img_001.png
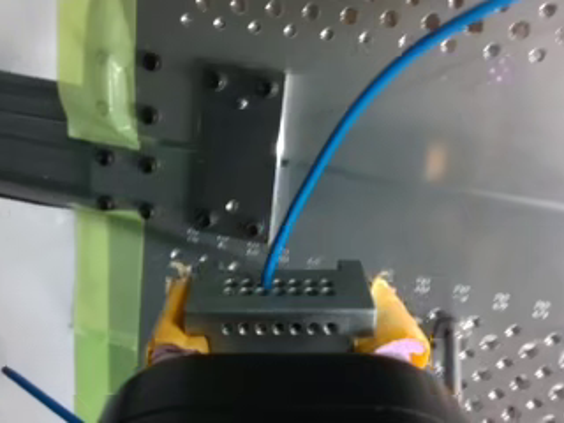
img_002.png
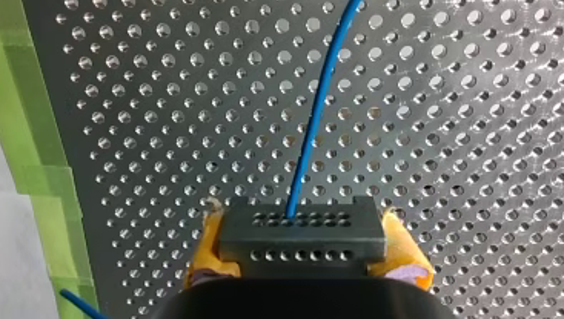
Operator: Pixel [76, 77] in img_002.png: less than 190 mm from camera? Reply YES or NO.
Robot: NO
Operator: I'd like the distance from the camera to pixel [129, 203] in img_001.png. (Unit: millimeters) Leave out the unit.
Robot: 333
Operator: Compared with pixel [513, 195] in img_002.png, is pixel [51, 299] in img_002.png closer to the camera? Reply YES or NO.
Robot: NO
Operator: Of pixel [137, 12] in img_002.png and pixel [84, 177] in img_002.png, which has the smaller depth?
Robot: pixel [137, 12] in img_002.png
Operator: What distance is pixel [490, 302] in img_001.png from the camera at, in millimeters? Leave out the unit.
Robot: 285
